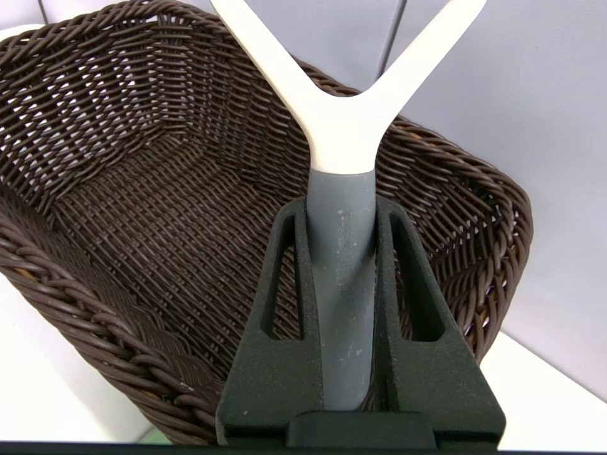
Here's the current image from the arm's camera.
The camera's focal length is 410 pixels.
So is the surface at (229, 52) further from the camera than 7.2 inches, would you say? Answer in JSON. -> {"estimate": true}
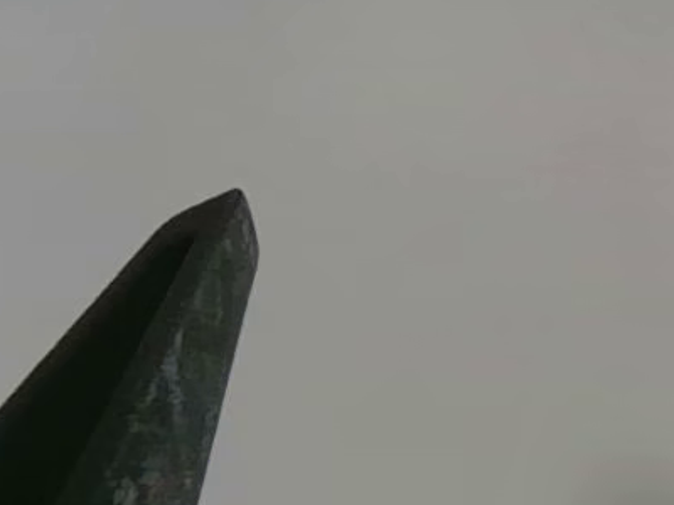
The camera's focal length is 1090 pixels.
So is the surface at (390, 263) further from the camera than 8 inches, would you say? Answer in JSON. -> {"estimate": true}
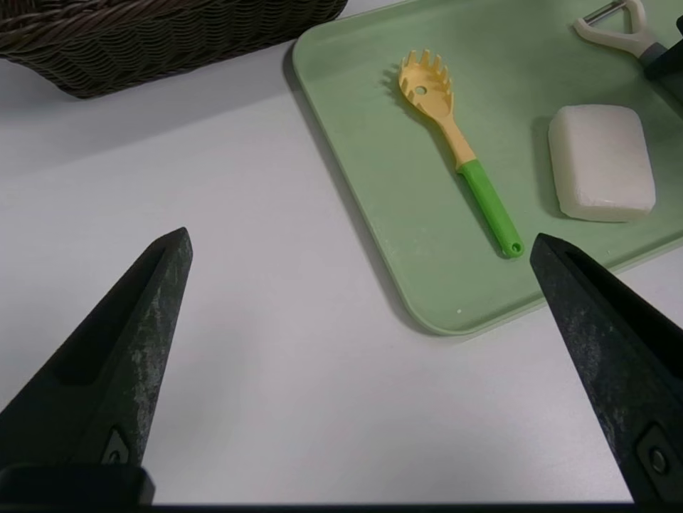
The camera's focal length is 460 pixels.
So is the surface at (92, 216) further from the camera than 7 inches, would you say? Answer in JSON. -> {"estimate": true}
